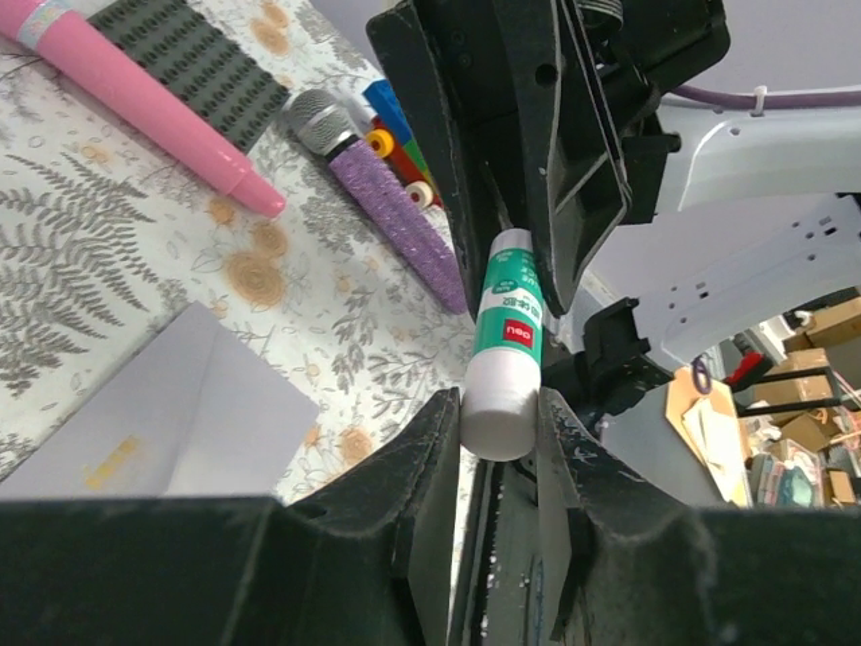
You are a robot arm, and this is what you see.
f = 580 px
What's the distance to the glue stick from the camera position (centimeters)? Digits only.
14.2
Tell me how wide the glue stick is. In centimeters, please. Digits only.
1.7
